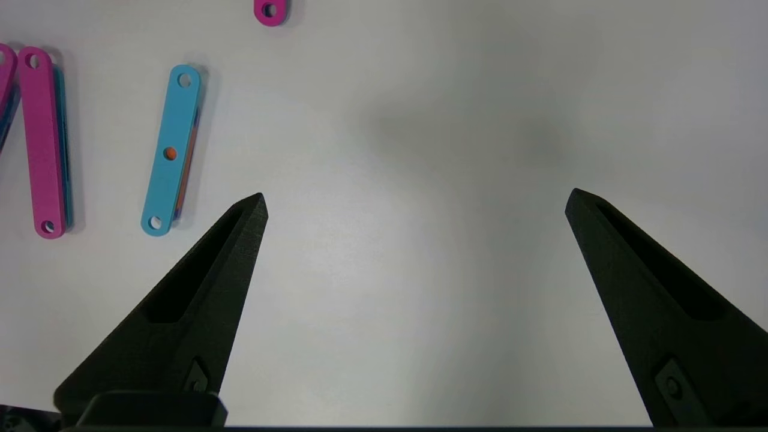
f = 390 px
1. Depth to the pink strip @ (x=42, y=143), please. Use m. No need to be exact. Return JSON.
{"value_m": 0.27}
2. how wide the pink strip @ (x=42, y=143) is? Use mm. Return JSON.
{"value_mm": 22}
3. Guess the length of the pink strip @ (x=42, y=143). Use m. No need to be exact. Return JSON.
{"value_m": 0.13}
